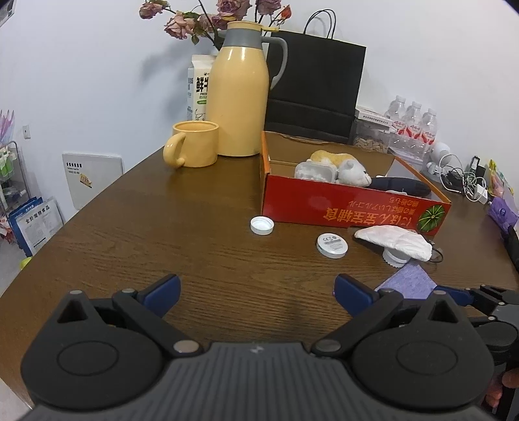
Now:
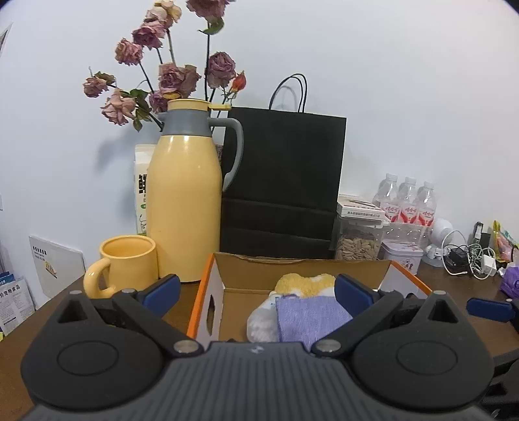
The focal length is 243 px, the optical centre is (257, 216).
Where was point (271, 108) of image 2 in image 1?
[305, 33]
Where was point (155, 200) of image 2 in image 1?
[217, 94]
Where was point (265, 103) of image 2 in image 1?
[300, 29]
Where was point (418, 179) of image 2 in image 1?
[423, 105]
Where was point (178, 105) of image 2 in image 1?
[237, 25]
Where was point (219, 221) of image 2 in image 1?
[265, 112]
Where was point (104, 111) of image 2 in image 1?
[168, 28]
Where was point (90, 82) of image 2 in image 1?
[146, 6]
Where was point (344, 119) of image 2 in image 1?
[364, 47]
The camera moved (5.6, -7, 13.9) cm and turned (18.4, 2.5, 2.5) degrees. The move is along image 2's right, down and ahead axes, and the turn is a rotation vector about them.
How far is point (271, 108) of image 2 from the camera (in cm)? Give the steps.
In image 1: (305, 33)
Lens distortion: too large to triangulate
Depth: about 55.4 cm
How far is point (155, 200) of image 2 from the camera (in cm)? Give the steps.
In image 1: (217, 94)
Lens distortion: too large to triangulate
Depth: about 36.5 cm
